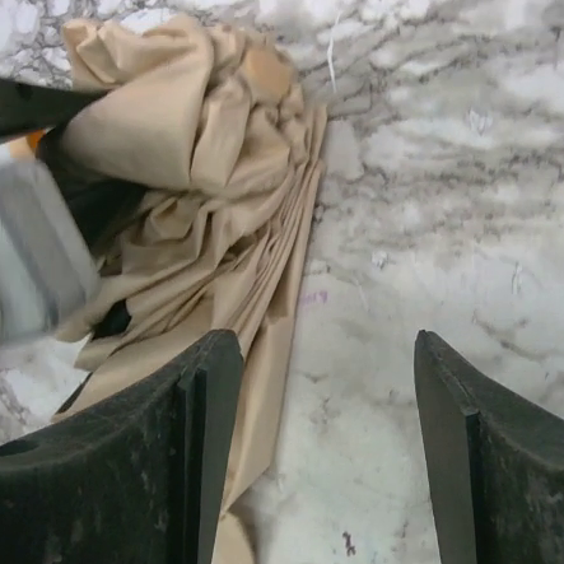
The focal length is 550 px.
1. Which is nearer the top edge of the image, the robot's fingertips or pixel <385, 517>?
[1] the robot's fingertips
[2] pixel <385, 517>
1
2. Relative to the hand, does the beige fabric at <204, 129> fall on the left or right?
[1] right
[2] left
2
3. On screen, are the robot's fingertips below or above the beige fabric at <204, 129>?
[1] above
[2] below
2
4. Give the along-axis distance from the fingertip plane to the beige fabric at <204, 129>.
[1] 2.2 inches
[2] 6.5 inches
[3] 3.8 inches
3
